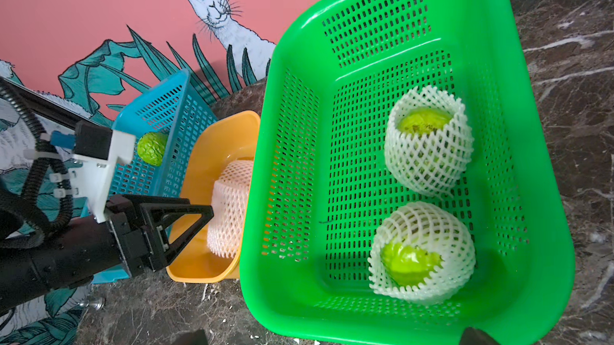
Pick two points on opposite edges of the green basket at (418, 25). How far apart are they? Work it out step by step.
Actual span ~ 26.6 cm
Edges: (255, 158), (549, 158)
Span in pixels = 549 - 255 = 294 px
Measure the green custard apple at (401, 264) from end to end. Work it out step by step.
Actual span ~ 3.8 cm
Edges: (381, 260), (432, 271)
Span in pixels = sqrt((432 - 381)**2 + (271 - 260)**2) = 52 px
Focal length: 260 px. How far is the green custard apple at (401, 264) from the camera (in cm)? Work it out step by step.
Depth = focal length * actual span / span in pixels = 260 * 3.8 / 52 = 19.0 cm
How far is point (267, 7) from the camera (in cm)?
44.5
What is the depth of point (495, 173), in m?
0.23
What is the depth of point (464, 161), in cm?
24.3
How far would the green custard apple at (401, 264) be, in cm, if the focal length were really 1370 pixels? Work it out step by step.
Depth = focal length * actual span / span in pixels = 1370 * 3.8 / 52 = 100.1 cm
